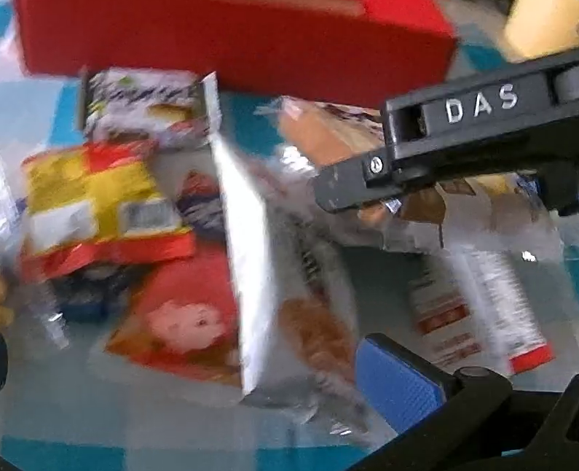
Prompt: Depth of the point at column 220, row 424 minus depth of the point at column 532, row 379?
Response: Looks like -0.055 metres.

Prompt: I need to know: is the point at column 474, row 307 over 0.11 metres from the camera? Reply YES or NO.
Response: YES

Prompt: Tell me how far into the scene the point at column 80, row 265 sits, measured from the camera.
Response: Estimated at 0.217 metres.

